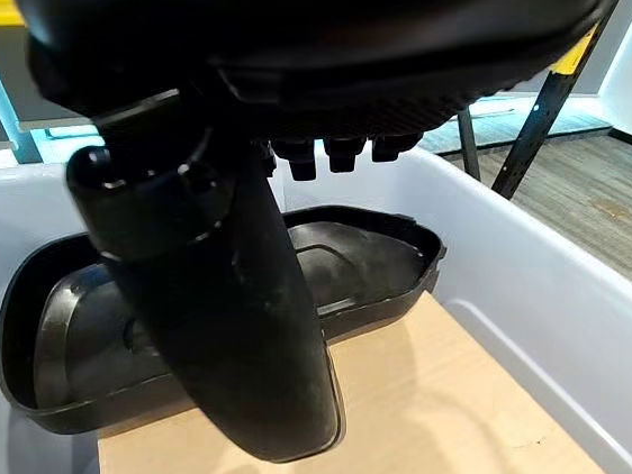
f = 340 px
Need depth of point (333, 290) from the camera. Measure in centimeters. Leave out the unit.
30.0

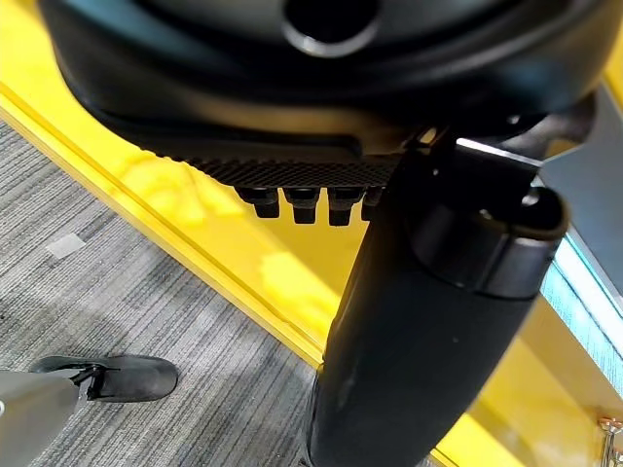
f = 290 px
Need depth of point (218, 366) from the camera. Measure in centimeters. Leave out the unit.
54.1

